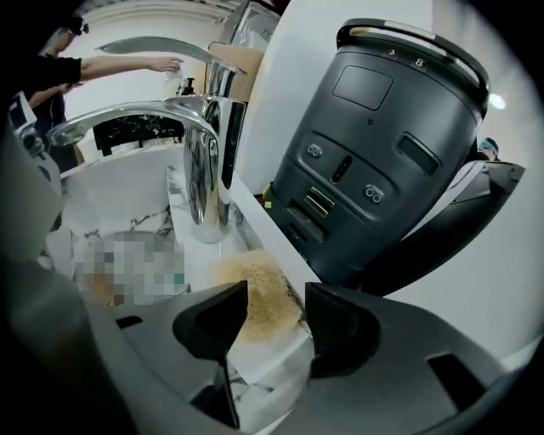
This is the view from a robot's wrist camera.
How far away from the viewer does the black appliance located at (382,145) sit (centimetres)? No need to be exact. Around 25 cm
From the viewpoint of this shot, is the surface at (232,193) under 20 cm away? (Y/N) Y
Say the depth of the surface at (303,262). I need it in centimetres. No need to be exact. Around 13 cm
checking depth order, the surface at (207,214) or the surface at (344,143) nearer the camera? The surface at (207,214)
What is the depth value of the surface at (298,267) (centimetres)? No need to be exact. Around 13 cm
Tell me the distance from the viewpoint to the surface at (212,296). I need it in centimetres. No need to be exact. Around 7 cm
